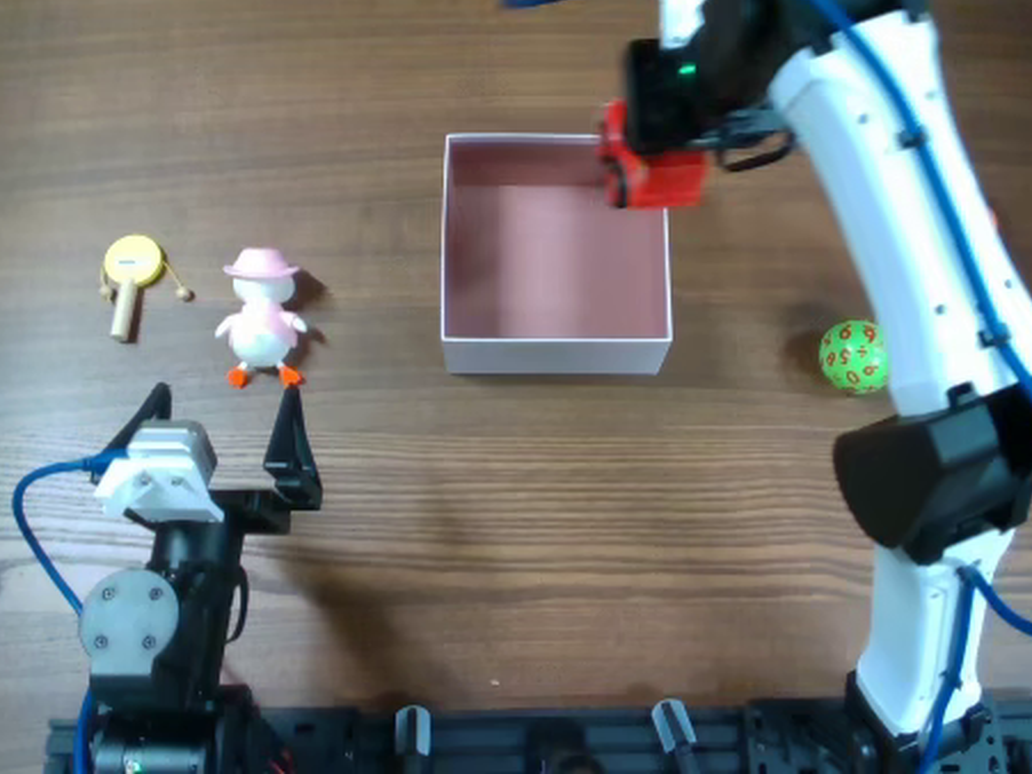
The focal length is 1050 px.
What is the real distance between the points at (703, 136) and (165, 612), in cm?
43.0
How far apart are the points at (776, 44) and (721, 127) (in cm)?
16.0
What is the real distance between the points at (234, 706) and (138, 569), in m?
0.125
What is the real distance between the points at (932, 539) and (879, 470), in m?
0.046
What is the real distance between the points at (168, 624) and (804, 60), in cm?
44.8
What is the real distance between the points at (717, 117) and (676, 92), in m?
0.031
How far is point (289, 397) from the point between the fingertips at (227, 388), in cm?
5.4
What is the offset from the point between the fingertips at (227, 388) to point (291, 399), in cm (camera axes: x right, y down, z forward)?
5.1, 0.8, -2.0
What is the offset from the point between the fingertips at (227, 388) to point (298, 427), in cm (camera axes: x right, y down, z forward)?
5.4, 2.7, -1.2
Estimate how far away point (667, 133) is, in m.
0.656
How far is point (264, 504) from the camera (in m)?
0.687
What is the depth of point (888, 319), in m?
0.505
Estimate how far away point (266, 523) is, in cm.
70.9
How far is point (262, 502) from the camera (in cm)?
68.4
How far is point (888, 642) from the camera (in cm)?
64.2
